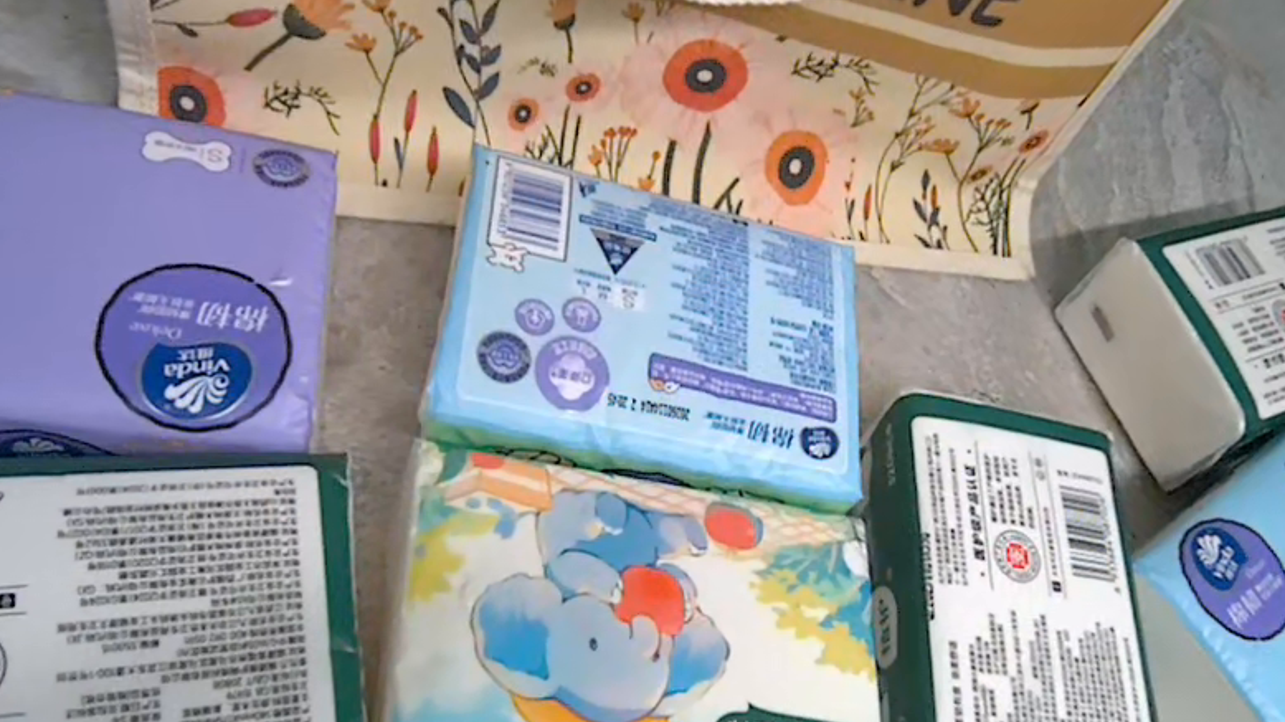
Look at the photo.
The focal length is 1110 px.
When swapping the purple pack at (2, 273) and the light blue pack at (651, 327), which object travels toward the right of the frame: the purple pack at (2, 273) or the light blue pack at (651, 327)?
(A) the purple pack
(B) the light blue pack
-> A
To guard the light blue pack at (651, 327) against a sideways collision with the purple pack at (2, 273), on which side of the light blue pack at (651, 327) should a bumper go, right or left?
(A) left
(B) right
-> A
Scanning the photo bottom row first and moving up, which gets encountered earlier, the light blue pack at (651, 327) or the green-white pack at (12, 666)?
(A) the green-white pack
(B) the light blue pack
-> A
